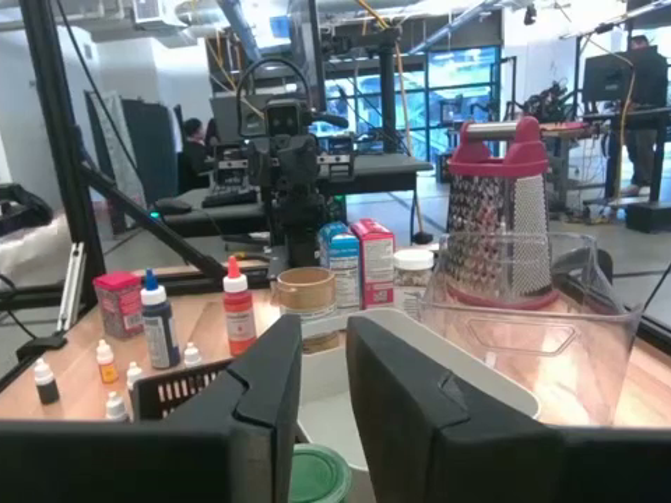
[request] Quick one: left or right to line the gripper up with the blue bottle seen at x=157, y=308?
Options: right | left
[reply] left
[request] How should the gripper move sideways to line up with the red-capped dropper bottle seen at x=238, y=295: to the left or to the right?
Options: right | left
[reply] left
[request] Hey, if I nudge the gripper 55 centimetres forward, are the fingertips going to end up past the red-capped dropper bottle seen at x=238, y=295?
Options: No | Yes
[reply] Yes
